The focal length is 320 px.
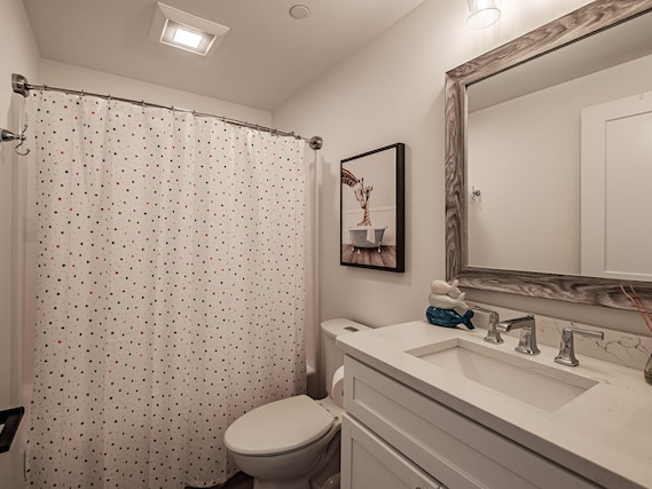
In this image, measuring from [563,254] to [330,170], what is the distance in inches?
55.6

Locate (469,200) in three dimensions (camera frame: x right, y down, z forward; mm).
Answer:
(581, -177, 1326)

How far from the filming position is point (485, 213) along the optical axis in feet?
4.23

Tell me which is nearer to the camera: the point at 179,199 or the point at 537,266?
the point at 537,266

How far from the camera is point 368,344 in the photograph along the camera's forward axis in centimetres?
108

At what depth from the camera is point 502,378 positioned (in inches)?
40.7

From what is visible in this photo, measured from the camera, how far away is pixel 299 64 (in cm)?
205

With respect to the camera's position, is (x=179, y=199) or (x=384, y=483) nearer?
(x=384, y=483)

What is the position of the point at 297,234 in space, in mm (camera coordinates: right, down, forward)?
(-188, -66, 2043)

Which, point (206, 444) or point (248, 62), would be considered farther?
point (248, 62)

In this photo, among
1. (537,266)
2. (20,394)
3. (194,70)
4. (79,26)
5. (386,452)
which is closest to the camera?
(386,452)

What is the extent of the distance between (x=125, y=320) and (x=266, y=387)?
888mm

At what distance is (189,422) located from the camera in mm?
1641

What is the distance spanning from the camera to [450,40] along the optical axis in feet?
4.60

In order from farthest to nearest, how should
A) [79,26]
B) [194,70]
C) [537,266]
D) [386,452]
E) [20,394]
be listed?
[194,70] > [79,26] > [20,394] > [537,266] > [386,452]

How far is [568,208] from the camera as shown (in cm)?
107

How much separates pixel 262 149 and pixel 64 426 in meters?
1.66

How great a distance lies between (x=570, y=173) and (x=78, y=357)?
2069 mm

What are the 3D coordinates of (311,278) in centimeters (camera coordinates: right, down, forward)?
(-11, 25, 230)

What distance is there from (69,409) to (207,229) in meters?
1.01

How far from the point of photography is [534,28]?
1.15 m

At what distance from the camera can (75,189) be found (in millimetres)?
1395

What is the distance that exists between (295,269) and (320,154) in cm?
84
